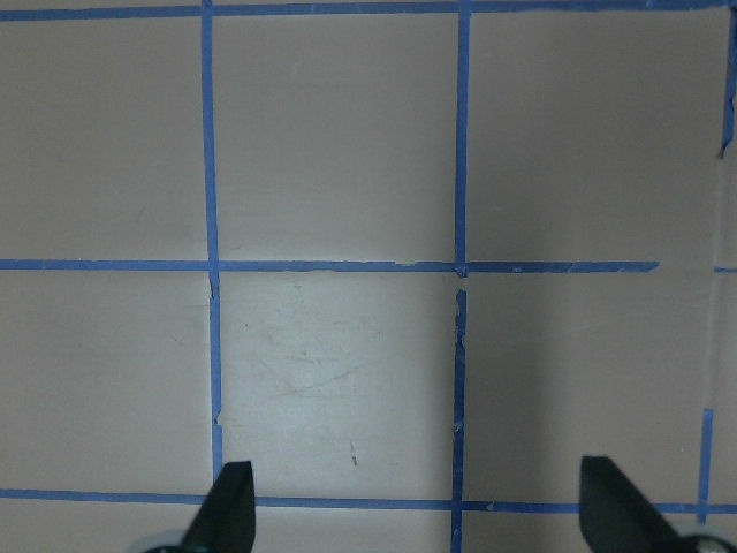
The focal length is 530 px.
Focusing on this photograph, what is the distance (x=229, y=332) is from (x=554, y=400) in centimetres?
32.6

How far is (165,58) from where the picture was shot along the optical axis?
50.6cm

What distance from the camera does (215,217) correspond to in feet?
1.70

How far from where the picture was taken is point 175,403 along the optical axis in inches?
21.17

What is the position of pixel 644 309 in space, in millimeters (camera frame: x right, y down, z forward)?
(261, 29, 510)

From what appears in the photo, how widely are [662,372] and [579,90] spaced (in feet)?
0.92

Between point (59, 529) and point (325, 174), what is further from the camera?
point (59, 529)

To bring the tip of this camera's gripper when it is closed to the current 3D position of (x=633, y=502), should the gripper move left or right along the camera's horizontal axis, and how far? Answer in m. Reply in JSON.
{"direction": "right", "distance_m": 0.046}

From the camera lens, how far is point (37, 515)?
0.56 metres

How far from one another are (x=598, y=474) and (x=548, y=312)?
398 millimetres

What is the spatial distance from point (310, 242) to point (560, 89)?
0.27 metres

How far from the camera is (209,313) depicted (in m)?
0.53

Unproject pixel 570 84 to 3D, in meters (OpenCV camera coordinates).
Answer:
(0.184, -0.180, 0.494)

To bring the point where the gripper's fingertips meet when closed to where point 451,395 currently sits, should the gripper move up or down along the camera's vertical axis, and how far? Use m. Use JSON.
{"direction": "down", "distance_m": 0.058}

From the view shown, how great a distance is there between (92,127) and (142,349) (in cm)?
22.2

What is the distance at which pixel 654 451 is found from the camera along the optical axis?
0.52 m

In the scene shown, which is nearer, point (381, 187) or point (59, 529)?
point (381, 187)

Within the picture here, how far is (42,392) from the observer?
1.779 feet

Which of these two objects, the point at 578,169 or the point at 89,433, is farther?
the point at 89,433

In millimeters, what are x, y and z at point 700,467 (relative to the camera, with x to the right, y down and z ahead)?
(323, 185, 523)

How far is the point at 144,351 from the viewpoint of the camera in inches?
21.02

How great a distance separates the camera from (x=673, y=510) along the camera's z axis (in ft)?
1.73

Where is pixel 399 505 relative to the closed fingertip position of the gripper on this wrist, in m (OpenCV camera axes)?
(0.015, 0.171, 0.378)

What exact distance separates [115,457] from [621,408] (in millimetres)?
509

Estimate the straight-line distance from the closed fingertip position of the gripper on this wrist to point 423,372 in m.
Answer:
0.37
